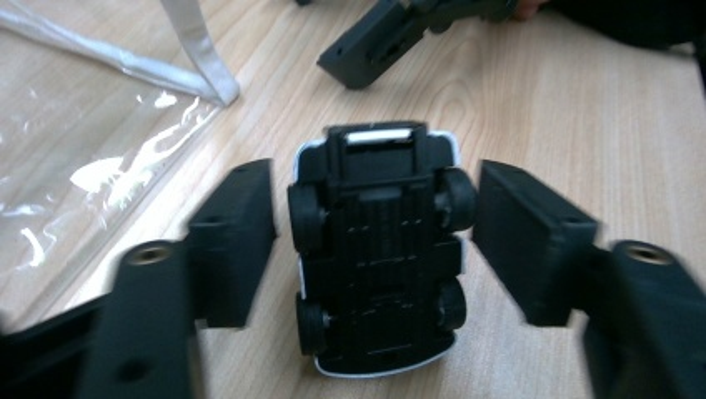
Measured across, the upturned toy car comes to 1.5 in.
The upturned toy car has a depth from the camera of 3.6 in.
